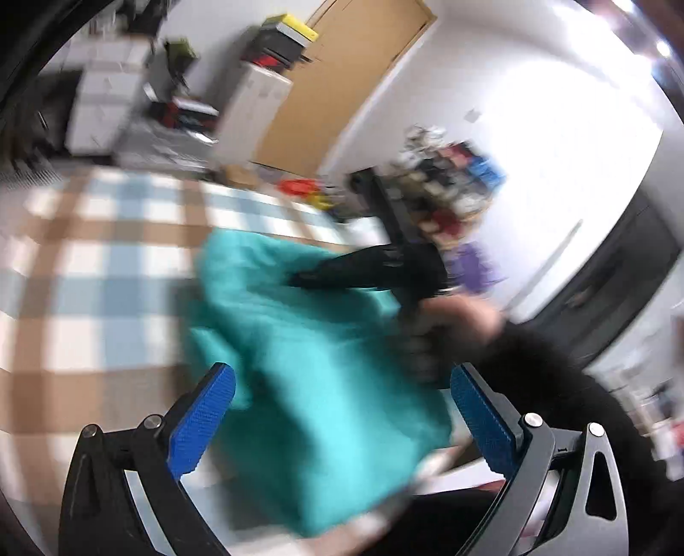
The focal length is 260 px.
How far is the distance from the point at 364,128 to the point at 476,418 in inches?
95.37

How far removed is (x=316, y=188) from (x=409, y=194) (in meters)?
0.746

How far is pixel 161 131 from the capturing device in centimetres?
87.7

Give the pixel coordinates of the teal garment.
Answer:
[308, 351]

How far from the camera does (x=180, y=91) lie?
995mm

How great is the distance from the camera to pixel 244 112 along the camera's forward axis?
3.636 feet

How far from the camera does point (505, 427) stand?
66mm

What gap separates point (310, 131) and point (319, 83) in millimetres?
435

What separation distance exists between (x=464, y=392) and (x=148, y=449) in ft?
0.385

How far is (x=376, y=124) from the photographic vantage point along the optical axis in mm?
1906

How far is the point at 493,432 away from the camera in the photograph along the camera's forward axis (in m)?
0.072

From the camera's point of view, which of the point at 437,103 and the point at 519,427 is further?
the point at 437,103

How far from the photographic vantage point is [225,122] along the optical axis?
110.6cm

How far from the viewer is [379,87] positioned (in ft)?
5.878

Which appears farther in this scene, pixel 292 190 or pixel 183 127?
pixel 292 190

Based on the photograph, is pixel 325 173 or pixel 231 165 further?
pixel 325 173

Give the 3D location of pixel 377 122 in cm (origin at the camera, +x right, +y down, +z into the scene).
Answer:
(28.8, -141.9, 189.8)

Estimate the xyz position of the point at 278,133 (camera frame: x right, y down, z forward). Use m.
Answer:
(-0.508, -1.247, 1.781)

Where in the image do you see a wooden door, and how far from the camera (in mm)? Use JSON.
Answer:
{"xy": [342, 86], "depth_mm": 1669}
